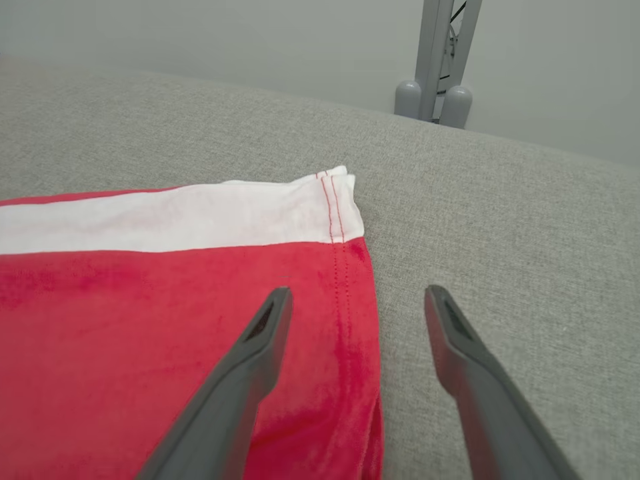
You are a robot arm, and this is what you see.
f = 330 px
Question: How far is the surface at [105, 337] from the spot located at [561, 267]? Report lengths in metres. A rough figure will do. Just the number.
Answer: 0.21

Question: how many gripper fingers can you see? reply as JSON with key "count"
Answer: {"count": 2}

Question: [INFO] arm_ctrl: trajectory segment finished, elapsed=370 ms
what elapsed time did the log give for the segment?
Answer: The log gives an elapsed time of 370 ms.

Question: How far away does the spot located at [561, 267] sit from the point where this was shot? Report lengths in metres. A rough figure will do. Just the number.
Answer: 0.15

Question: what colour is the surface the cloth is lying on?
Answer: The surface is grey.

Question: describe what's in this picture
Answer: A red cloth with a white stripe lies on a grey textured surface between the gripper's fingers, with a grey metal stand and a pale wall behind.

